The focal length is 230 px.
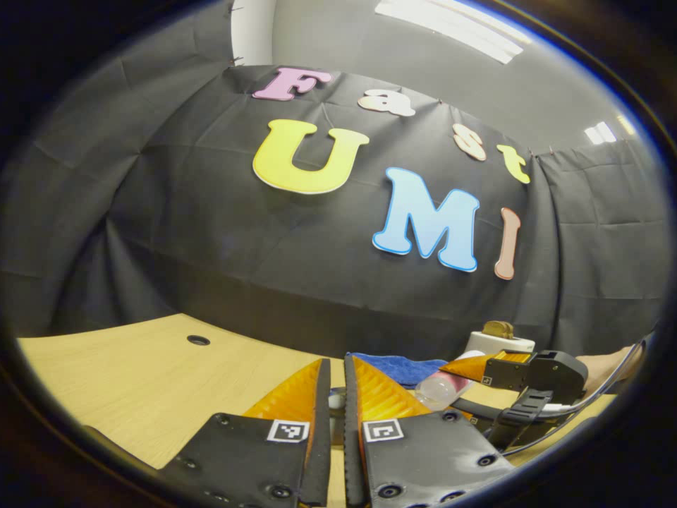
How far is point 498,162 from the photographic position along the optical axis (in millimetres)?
851

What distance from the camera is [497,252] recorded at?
0.727 metres

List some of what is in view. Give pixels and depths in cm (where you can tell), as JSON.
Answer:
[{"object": "white box", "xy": [498, 343], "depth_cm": 49.7}, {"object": "tilted bottle", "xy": [441, 388]}, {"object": "blue cloth", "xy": [398, 368], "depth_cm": 53.4}]

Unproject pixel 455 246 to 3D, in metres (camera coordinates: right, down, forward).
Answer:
(0.402, -0.031, 0.698)

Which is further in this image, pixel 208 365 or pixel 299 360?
pixel 299 360

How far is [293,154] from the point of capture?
704mm

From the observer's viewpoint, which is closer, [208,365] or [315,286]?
[208,365]

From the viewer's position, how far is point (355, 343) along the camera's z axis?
0.618 metres

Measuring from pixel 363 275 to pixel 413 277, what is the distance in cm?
16.1

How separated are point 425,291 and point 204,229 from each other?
717 millimetres

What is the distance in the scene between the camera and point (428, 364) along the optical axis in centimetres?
59.0

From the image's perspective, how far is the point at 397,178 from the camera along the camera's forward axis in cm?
72.8

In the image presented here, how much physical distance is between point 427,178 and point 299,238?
1.753 feet

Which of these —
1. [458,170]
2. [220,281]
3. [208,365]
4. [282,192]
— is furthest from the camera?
[458,170]

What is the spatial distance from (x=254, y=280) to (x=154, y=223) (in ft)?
1.419

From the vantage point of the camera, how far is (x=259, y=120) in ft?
2.320

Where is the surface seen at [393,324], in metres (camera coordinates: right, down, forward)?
(0.166, 0.241, 0.634)

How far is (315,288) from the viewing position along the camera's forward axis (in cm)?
62.3
